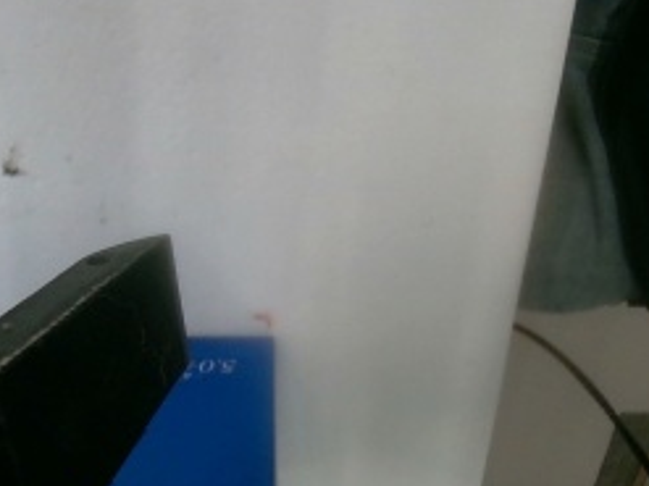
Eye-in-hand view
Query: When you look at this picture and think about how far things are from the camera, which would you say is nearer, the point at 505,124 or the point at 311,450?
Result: point at 505,124
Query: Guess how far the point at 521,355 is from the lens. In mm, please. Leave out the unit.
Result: 1134
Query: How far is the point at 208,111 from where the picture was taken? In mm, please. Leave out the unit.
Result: 272
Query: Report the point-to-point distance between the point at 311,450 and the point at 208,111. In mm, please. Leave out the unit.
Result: 210
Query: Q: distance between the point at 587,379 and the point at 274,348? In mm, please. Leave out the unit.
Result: 1071
